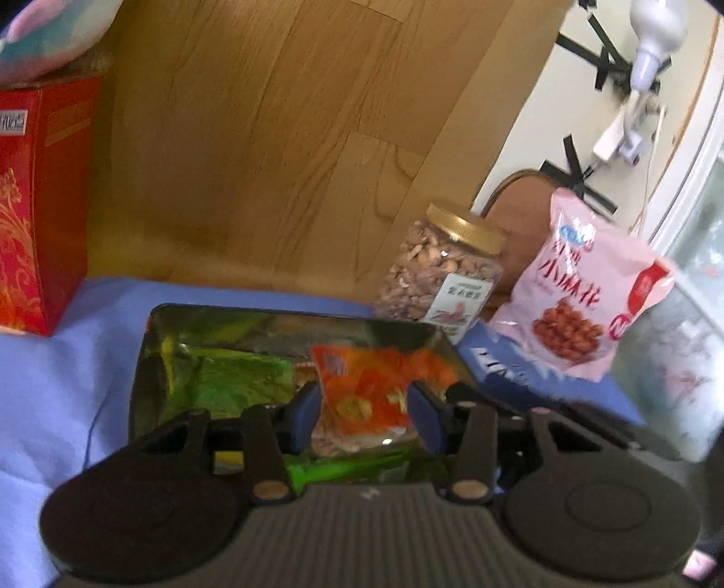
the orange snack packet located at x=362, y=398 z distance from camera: 17.8 cm
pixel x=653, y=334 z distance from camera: 48.3 cm
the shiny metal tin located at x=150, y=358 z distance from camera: 14.3 cm
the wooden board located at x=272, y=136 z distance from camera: 27.2 cm
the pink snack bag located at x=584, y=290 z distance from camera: 38.2 cm
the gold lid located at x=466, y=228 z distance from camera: 30.7 cm
